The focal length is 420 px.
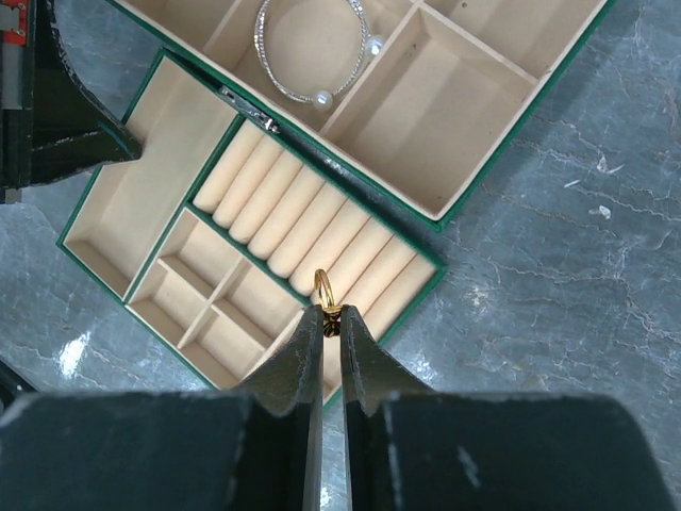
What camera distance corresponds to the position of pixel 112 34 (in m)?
0.282

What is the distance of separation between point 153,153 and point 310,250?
0.125 m

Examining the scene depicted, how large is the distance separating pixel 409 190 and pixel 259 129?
3.74 inches

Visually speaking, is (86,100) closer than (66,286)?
Yes

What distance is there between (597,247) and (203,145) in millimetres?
240

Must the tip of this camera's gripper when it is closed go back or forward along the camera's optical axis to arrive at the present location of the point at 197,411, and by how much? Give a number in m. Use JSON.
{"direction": "back", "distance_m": 0.116}

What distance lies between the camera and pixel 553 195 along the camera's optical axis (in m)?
0.232

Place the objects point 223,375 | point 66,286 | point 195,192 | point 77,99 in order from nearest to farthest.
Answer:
1. point 77,99
2. point 195,192
3. point 223,375
4. point 66,286

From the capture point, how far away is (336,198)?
0.241 m

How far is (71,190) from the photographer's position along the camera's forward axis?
1.005 ft

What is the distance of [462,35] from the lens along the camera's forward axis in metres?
0.199

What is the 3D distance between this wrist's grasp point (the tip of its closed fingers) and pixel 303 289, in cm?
10.6

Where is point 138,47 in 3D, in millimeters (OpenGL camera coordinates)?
(-135, 142, -279)

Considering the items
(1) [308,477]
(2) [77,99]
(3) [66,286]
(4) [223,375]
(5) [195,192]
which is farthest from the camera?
(3) [66,286]

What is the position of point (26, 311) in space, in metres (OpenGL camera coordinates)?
(-0.252, -0.044, -0.331)

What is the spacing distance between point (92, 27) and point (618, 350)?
0.396m

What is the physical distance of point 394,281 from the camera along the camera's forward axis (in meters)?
0.240

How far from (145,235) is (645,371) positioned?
31.9 cm

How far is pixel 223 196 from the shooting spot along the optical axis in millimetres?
260

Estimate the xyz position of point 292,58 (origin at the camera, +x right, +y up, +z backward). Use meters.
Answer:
(-0.028, 0.119, -0.249)

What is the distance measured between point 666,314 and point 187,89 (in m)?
0.308

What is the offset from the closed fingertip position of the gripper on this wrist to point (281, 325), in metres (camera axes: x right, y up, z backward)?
(-0.036, -0.024, -0.125)

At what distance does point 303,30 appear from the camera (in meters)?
0.245

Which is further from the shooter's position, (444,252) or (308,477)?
(444,252)

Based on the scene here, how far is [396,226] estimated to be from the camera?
25.4 centimetres

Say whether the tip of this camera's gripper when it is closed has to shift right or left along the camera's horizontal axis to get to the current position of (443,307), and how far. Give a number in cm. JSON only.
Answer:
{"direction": "right", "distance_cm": 6.6}
